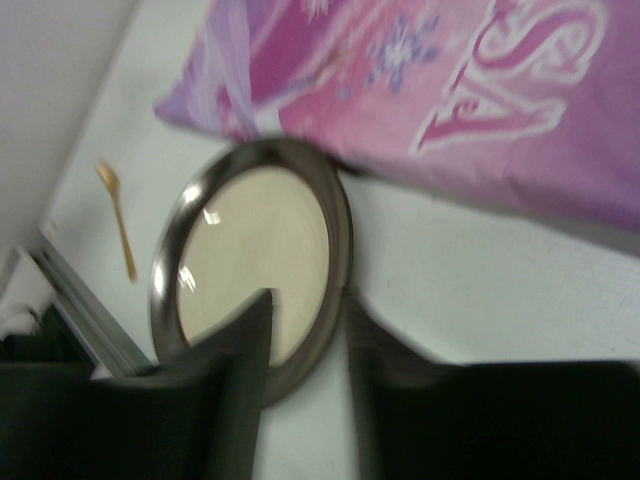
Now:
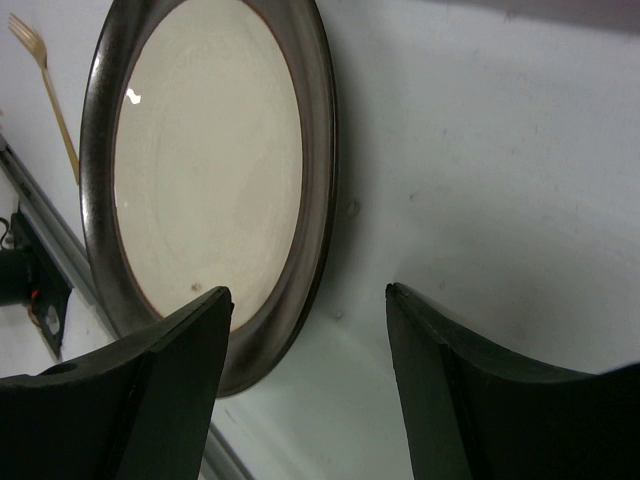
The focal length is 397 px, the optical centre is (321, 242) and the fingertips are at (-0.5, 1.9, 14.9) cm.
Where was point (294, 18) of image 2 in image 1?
[332, 190]
